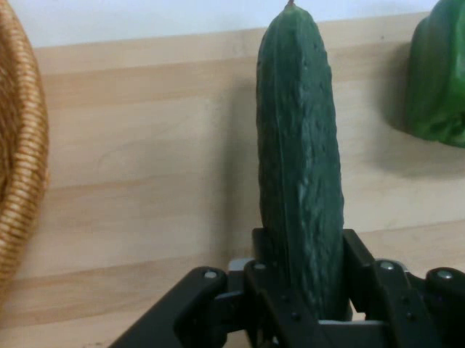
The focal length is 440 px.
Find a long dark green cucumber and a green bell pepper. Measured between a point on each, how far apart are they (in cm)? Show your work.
Long dark green cucumber: at (299, 167), depth ~ 16.0 cm
Green bell pepper: at (439, 73), depth ~ 22.9 cm
Offset in the image plane ~ 9.6 cm
Depth offset = 22.9 - 16.0 = 6.9 cm
Distance = sqrt(offset in the image plane**2 + depth offset**2) = sqrt(9.6**2 + 6.9**2) = 11.8 cm
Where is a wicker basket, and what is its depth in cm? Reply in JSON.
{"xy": [18, 151], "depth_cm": 17.6}
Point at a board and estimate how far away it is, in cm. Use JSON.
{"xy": [145, 182], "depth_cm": 25.5}
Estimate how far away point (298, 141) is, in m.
0.163
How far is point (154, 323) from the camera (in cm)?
10.5
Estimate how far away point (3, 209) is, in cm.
17.0
